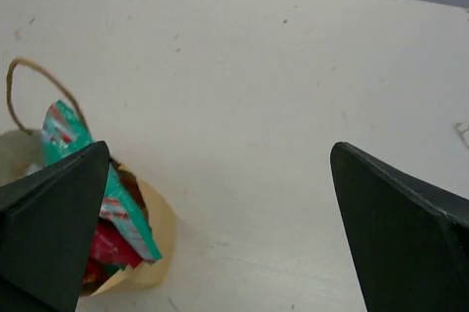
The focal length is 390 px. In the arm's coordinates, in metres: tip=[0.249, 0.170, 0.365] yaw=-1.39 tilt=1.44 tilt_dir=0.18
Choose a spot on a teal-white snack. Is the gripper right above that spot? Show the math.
Teal-white snack: pixel (67, 136)
Spot straight below the gripper: (219, 284)
Gap right in the picture ~ -0.109 m
Gap up in the picture ~ 0.064 m
Picture right, in the arm's axes = (cos(yaw), sin(yaw)) = (cos(-1.39), sin(-1.39)) = (0.180, -0.984)
Picture up, in the arm's axes = (-sin(yaw), cos(yaw)) = (0.984, 0.180)
Move = gap right * picture right + gap up * picture up = -0.109 * (0.180, -0.984) + 0.064 * (0.984, 0.180) = (0.043, 0.119) m
Goal = tip + move = (0.249, 0.170) + (0.043, 0.119) = (0.292, 0.289) m
Length of the move = sqrt(0.043**2 + 0.119**2) = 0.127 m
Lined up (within 0.02 m)? 0.127 >= 0.02, so no
